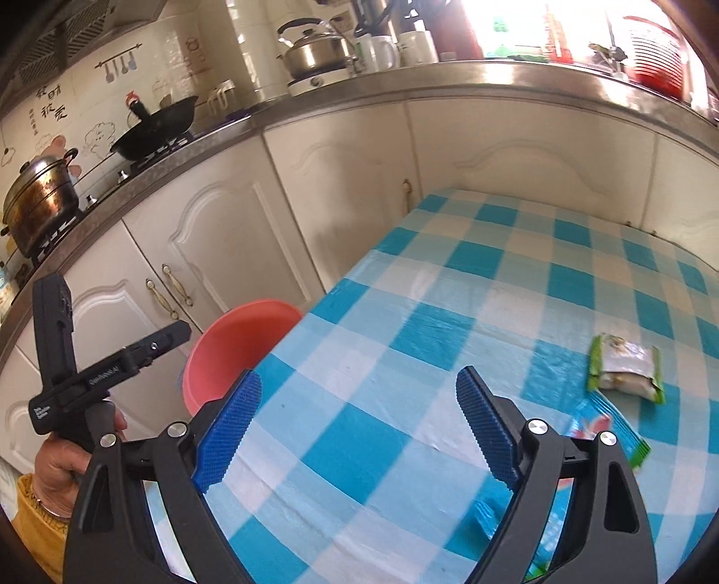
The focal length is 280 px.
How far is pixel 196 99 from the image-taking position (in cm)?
55.9

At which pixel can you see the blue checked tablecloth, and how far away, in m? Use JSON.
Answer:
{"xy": [450, 315], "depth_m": 0.233}

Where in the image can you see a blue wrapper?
(602,427)

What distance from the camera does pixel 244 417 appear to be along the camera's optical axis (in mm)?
91

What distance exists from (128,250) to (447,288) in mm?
619

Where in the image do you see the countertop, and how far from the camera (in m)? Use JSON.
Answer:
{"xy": [315, 103], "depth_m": 0.436}

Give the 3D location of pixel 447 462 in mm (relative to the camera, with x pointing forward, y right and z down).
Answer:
(145, 54, 103)

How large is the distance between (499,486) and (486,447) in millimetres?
89

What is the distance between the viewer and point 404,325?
0.237 m

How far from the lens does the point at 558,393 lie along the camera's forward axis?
0.504 ft

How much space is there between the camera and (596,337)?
0.560 ft

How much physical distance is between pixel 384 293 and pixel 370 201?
0.361 metres

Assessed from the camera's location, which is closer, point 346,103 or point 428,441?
point 428,441

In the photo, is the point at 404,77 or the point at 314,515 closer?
the point at 314,515

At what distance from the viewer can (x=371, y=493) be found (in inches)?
5.51

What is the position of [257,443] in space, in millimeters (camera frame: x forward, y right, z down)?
(180, -79, 111)

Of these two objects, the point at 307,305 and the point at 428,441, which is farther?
the point at 307,305

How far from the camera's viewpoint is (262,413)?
19.9 centimetres

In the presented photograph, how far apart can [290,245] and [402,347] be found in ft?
2.190

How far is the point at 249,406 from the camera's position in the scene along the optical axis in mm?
96
